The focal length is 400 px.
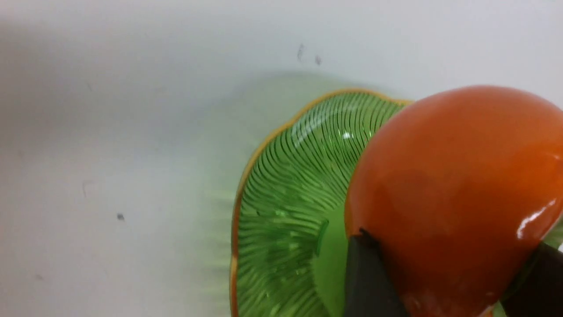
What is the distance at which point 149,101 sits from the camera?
0.257 metres

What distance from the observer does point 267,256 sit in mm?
232

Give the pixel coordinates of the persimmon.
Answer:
(453,189)

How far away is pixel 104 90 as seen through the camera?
247 mm

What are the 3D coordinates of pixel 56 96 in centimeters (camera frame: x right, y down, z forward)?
(-13.4, -4.0, 23.5)

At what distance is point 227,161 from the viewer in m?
0.267

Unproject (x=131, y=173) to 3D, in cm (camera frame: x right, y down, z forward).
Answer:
(-9.1, 0.6, 23.8)

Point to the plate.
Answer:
(285, 184)

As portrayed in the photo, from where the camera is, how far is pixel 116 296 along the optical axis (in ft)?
0.702

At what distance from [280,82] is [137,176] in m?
0.130

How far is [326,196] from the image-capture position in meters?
0.255

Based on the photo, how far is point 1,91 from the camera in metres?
0.223

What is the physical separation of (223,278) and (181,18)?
184mm

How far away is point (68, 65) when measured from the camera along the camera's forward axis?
24.3 centimetres

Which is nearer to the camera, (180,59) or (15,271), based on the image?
(15,271)

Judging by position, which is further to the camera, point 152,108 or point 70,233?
point 152,108

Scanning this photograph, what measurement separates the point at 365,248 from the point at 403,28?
354 mm

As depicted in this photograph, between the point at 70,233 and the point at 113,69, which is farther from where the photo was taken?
the point at 113,69

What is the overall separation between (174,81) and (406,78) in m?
0.221
